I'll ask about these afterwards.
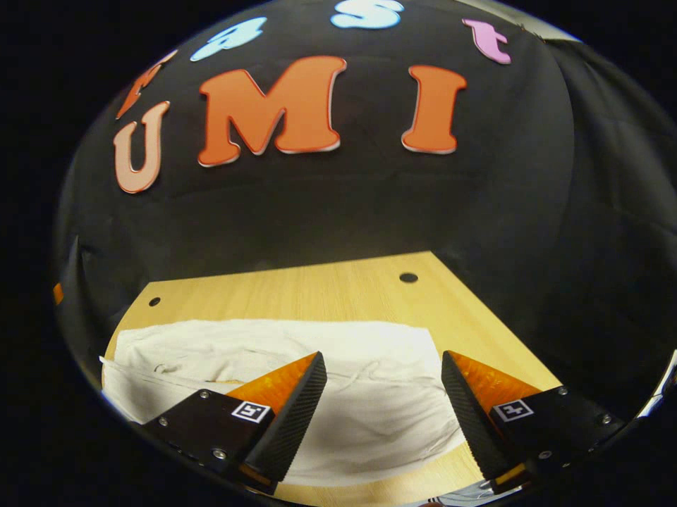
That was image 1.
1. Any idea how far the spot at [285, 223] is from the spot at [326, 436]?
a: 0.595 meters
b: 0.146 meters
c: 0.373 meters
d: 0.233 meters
a
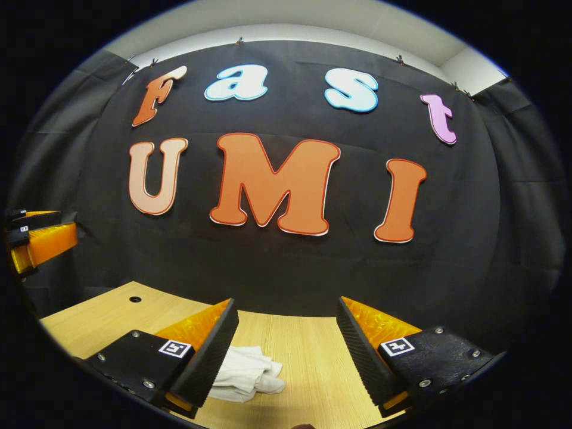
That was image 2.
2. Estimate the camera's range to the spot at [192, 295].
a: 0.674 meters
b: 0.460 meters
a
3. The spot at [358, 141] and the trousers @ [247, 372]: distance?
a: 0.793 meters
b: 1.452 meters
a
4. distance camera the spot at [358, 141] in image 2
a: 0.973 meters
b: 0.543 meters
b
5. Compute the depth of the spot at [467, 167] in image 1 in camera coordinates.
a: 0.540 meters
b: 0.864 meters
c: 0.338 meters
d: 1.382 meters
a
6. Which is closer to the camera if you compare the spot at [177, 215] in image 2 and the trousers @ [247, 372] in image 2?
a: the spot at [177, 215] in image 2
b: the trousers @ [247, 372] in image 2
b
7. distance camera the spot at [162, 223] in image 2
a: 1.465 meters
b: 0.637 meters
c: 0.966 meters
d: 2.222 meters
b
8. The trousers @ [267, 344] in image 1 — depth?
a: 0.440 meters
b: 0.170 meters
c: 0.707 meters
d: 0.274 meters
a
